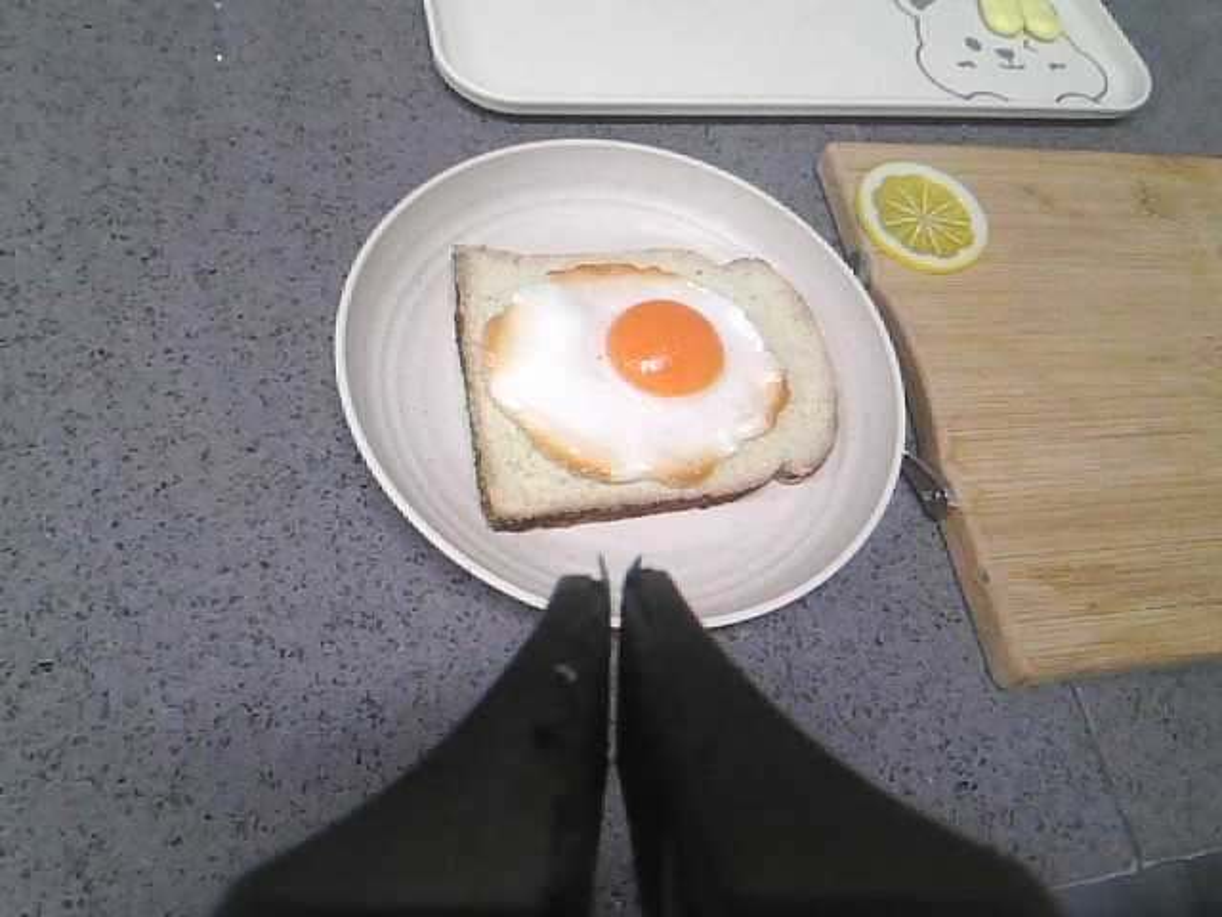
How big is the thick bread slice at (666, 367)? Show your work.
Physical size ≈ 13.5 cm
Opposite edges: (467, 391), (825, 348)
Apparent size = √((825 − 467)² + (391 − 348)²) = 361 px
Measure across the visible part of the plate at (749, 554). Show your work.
Physical size ≈ 19.6 cm
Opposite edges: (337, 348), (901, 410)
Apparent size = √((901 − 337)² + (410 − 348)²) = 567 px
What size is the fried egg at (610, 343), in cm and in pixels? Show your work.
Physical size ≈ 9.2 cm
Opposite edges: (555, 271), (710, 475)
Apparent size = √((710 − 555)² + (475 − 271)²) = 256 px
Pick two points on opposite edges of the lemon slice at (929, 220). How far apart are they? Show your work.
Physical size ≈ 6.0 cm
Opposite edges: (860, 185), (985, 248)
Apparent size = √((985 − 860)² + (248 − 185)²) = 140 px
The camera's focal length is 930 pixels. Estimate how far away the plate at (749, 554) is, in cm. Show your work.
Distance from the camera = focal length × physical size ÷ apparent size = 930 × 19.6 ÷ 567 = 32.1 cm
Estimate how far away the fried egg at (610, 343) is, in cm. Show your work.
Distance from the camera = focal length × physical size ÷ apparent size = 930 × 9.2 ÷ 256 = 33.4 cm
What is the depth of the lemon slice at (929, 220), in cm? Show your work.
Distance from the camera = focal length × physical size ÷ apparent size = 930 × 6.0 ÷ 140 = 39.9 cm
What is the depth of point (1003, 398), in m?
0.367
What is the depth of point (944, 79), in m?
0.484
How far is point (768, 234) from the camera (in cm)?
37.4
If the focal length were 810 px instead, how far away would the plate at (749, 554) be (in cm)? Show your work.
Distance from the camera = focal length × physical size ÷ apparent size = 810 × 19.6 ÷ 567 = 28.0 cm
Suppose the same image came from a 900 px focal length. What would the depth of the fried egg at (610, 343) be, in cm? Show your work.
Distance from the camera = focal length × physical size ÷ apparent size = 900 × 9.2 ÷ 256 = 32.3 cm
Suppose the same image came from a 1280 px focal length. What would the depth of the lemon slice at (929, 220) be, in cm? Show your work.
Distance from the camera = focal length × physical size ÷ apparent size = 1280 × 6.0 ÷ 140 = 54.9 cm
